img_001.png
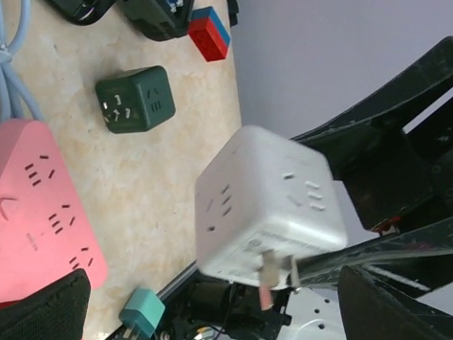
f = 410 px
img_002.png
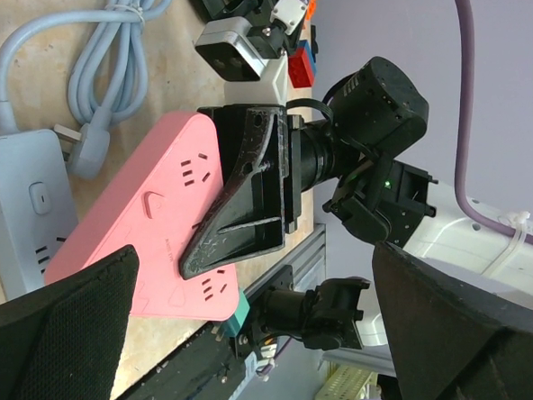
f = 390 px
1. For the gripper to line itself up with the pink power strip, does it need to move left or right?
left
